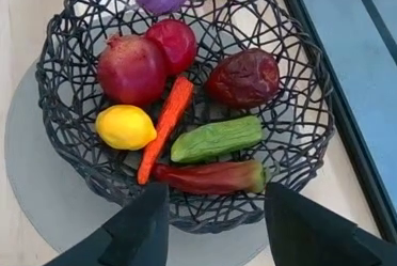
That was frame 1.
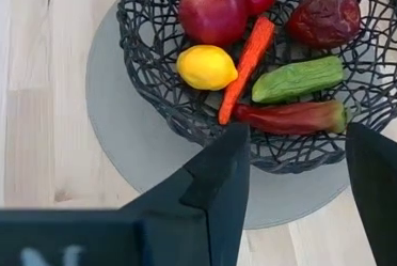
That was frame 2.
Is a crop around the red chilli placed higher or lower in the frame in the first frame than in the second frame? lower
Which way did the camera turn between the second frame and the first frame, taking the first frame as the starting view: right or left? left
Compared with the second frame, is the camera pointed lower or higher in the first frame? higher
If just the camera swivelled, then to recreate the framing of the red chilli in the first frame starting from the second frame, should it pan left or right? right
